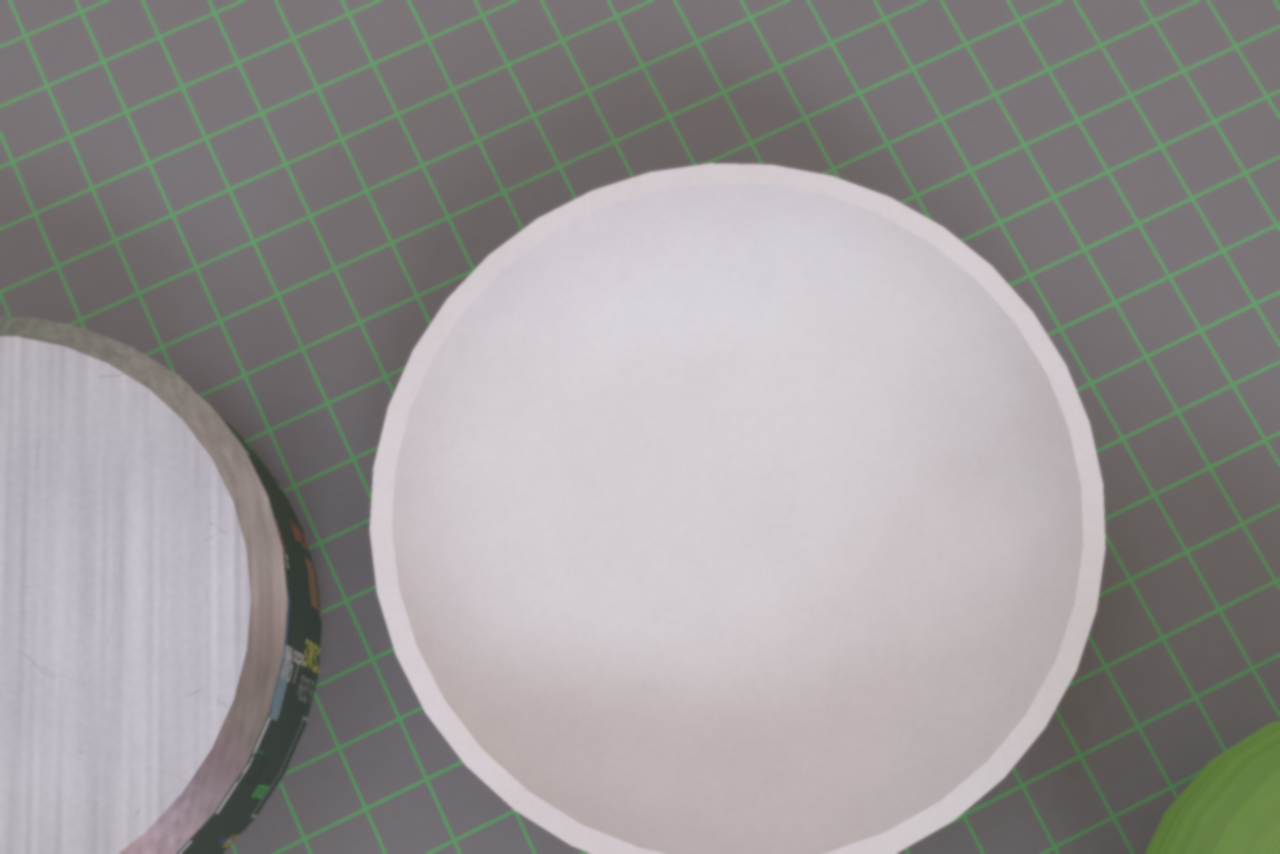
Compute the norm of the vector from the bowl located at [737, 519] to pixel [666, 697].
2.9 centimeters
Say the depth of the bowl located at [737, 519].
(a) 12.5 centimeters
(b) 57.8 centimeters
(c) 124.3 centimeters
(d) 26.9 centimeters
d
Give me the range from the camera to pixel [249, 637].
(a) 38.9 centimeters
(b) 23.4 centimeters
(c) 14.1 centimeters
b
Report the depth value at pixel [1259, 631].
(a) 50.5 centimeters
(b) 26.9 centimeters
b
Judge whether pixel [647, 587] lies more than 20 centimeters away from the camera.
(a) Yes
(b) No
a
